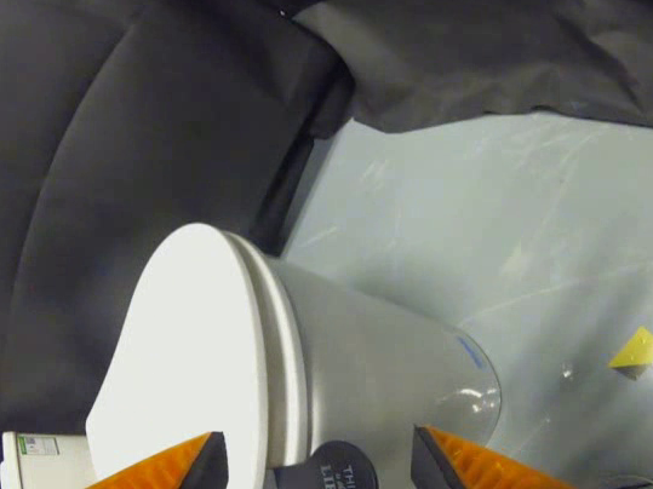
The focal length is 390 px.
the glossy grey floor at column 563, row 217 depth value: 45.8 centimetres.
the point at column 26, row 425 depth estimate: 75.3 centimetres.
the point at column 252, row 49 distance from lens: 78.9 centimetres.
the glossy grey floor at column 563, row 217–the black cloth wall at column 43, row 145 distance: 89.5 centimetres.
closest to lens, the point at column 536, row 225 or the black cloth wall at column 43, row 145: The point at column 536, row 225.
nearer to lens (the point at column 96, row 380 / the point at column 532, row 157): The point at column 532, row 157.
